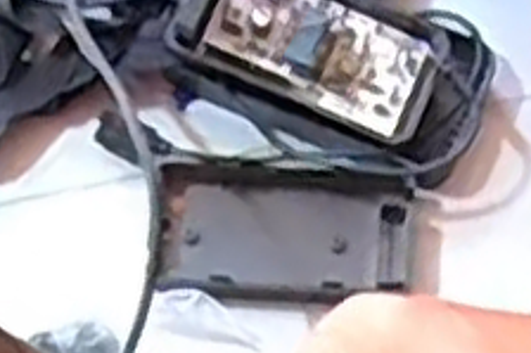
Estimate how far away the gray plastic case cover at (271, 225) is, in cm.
89.4
